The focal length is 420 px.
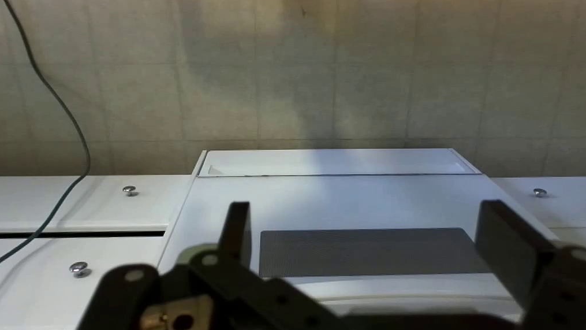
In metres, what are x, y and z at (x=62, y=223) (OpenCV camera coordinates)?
(-0.515, 0.130, 0.940)

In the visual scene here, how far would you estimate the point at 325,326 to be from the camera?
84 mm

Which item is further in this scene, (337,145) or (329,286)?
(337,145)

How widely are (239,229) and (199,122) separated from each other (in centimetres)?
121.0

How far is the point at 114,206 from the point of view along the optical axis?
1.03 metres

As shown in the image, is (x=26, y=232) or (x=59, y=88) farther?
(x=59, y=88)

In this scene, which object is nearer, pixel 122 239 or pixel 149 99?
pixel 122 239

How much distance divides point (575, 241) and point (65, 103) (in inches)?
54.71

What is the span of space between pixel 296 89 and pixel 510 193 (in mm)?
662

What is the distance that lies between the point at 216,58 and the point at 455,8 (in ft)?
2.27

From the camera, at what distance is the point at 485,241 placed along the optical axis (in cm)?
15.7

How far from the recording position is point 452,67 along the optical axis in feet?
4.12

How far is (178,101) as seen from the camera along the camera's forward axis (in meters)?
1.28

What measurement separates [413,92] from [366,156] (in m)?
0.25

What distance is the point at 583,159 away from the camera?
4.486 ft

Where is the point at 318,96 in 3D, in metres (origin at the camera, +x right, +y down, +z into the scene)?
(0.077, -0.208, 1.281)

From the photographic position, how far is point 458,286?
60.2cm

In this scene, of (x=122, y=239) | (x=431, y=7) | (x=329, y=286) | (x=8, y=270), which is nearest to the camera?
(x=329, y=286)

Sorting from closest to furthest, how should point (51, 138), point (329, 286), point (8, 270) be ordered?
point (329, 286) < point (8, 270) < point (51, 138)

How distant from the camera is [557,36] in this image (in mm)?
1230

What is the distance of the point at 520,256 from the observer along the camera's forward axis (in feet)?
0.43

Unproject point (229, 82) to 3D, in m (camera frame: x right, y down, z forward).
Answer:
(-0.190, -0.245, 1.263)

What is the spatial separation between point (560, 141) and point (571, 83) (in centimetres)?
18.2
